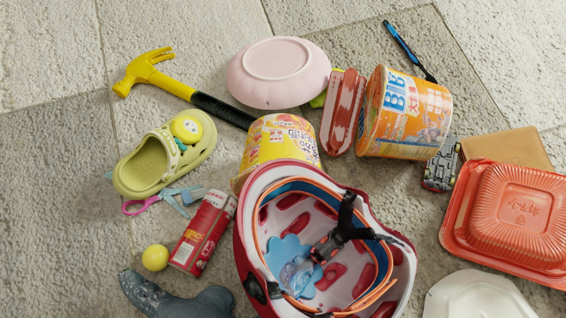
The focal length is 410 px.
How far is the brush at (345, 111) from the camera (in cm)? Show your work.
Edge pixels: (350, 67), (333, 156)
Physical span across the line of sight ≈ 15.1 cm
Apparent span = √((350 - 333)² + (156 - 67)²) = 91 px
Distance from the camera = focal length · physical span / apparent span = 410 · 15.1 / 91 = 68.0 cm
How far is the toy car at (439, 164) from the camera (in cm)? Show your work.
Edge pixels: (450, 133), (435, 191)
Physical span across the line of sight ≈ 9.9 cm
Apparent span = √((450 - 435)² + (191 - 133)²) = 60 px
Distance from the camera = focal length · physical span / apparent span = 410 · 9.9 / 60 = 67.7 cm
